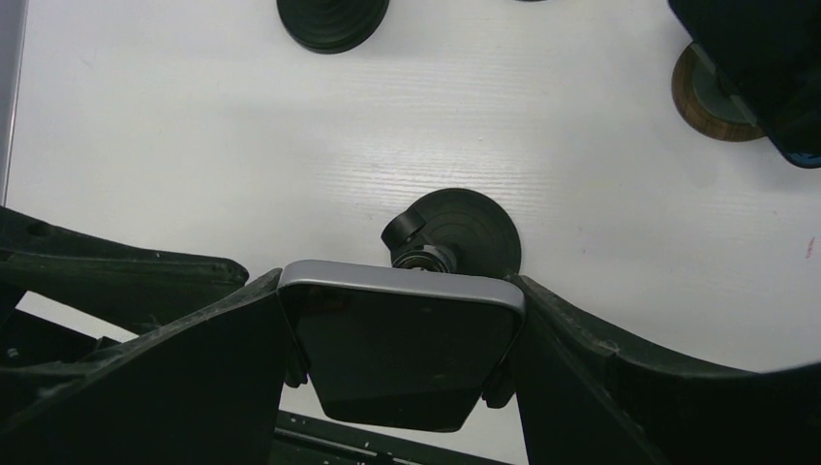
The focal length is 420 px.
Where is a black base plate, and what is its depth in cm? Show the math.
Location: (329, 24)
Edges: (286, 27), (377, 27)
Span in pixels = 377 - 286 = 91 px
Physical span ~ 8.9 cm
Depth = focal length * physical span / span in pixels = 420 * 8.9 / 91 = 41.1 cm
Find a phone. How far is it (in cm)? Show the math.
Location: (406, 333)
Edges: (295, 336), (503, 359)
Span in pixels = sqrt((503 - 295)**2 + (359 - 336)**2) = 209 px
Physical span ~ 6.2 cm
Depth = focal length * physical span / span in pixels = 420 * 6.2 / 209 = 12.5 cm
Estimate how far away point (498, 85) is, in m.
0.36
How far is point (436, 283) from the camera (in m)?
0.11
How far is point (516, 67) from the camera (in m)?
0.36
